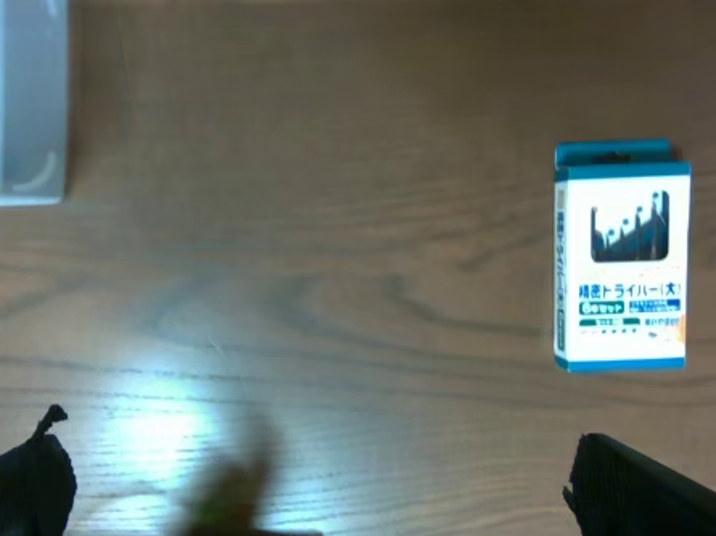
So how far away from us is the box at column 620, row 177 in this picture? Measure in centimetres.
Roughly 32.4 centimetres.
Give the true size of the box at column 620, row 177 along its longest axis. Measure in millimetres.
148 millimetres end to end.
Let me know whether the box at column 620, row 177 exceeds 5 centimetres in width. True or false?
True
